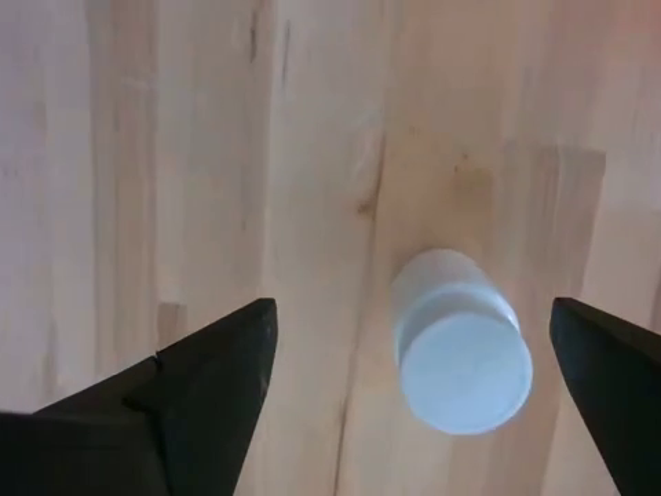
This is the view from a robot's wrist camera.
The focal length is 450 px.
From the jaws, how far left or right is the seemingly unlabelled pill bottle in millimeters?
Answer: I'd say 9 mm to the right.
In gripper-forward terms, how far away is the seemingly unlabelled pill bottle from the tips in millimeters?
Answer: The seemingly unlabelled pill bottle: 6 mm.
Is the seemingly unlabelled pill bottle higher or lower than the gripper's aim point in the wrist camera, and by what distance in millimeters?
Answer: Move 8 mm down.
